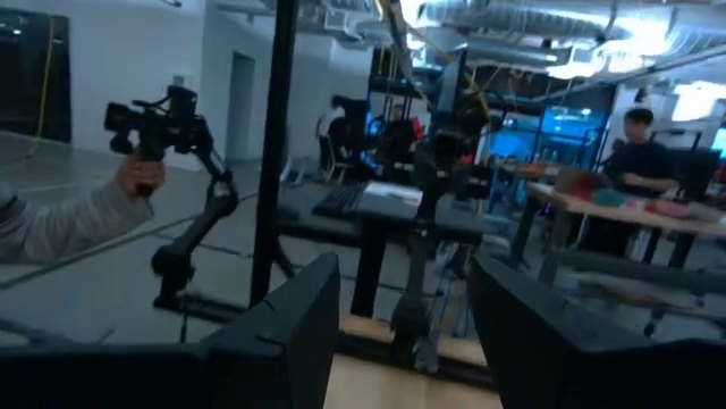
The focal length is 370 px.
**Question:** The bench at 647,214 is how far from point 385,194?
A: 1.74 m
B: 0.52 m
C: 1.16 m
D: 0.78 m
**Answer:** A: 1.74 m

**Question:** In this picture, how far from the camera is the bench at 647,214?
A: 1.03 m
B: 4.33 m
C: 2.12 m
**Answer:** C: 2.12 m

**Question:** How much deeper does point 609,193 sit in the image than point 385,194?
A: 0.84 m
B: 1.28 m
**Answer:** A: 0.84 m

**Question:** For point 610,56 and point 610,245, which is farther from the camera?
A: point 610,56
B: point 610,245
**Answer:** A: point 610,56

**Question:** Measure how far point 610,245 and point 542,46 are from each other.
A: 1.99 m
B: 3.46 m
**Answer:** B: 3.46 m

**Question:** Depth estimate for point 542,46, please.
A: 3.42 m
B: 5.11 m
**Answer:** B: 5.11 m

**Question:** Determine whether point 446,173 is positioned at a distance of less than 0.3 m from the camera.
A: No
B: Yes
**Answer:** A: No

